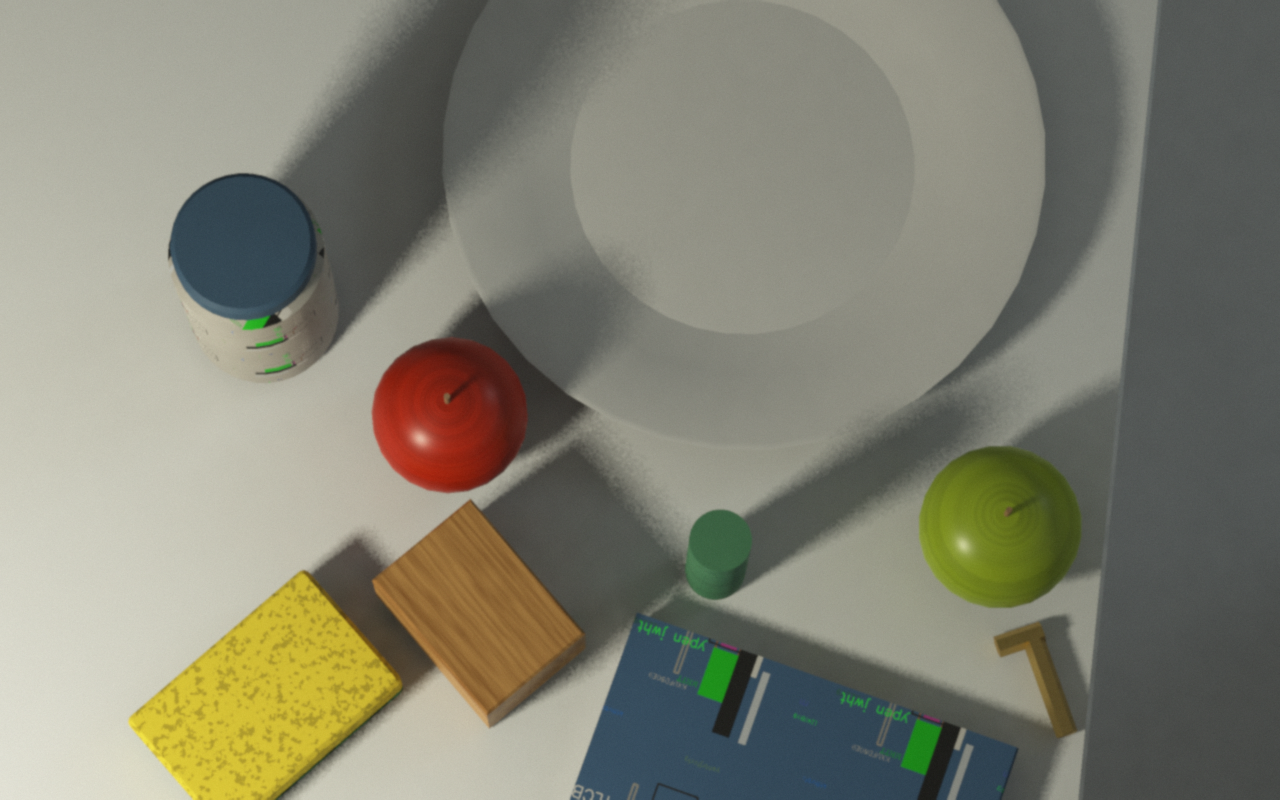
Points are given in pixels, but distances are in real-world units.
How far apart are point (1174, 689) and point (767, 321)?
931 mm

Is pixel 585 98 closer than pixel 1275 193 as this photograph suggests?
Yes

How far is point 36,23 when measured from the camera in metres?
1.932

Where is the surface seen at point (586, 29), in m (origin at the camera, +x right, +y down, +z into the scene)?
(-0.023, -0.160, 1.925)

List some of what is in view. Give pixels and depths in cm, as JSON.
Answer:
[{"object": "hex key", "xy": [1042, 673], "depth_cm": 187.3}, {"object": "cylinder", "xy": [718, 554], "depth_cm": 181.2}]

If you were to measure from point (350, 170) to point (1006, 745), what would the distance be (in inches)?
14.76

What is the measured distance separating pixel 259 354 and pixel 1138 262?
43.03 inches

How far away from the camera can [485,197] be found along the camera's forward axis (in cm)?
190.0

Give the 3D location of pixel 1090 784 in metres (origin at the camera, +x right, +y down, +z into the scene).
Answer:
(0.279, 0.238, 2.755)

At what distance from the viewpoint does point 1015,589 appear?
72.42 inches

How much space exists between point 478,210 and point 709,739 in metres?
0.246

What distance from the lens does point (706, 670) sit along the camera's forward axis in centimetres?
186.4

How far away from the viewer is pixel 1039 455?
74.79 inches

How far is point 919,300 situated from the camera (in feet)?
6.235

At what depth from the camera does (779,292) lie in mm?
1908

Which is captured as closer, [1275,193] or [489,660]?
[489,660]

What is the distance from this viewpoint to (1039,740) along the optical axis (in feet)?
6.153
